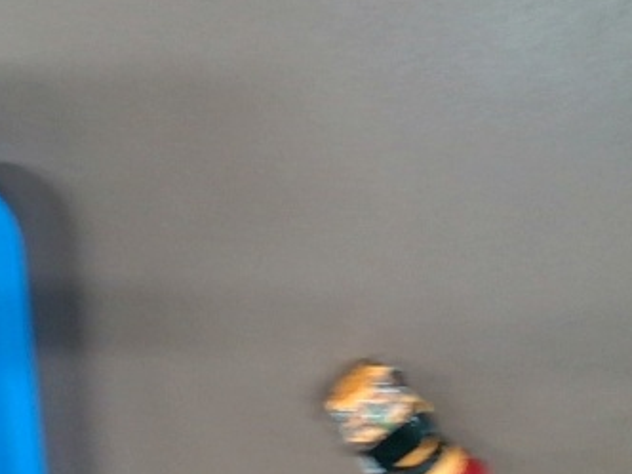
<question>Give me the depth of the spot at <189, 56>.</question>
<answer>12.7 inches</answer>
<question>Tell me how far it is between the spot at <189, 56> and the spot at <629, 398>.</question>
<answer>10.3 inches</answer>
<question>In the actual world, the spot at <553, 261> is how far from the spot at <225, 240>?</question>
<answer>5.9 inches</answer>
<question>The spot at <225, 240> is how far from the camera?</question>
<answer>13.5 inches</answer>
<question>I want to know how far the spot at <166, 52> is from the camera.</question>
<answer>12.6 inches</answer>
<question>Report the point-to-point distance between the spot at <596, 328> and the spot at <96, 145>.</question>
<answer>9.7 inches</answer>
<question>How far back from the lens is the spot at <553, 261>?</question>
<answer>13.8 inches</answer>
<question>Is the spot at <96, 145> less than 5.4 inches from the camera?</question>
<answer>no</answer>
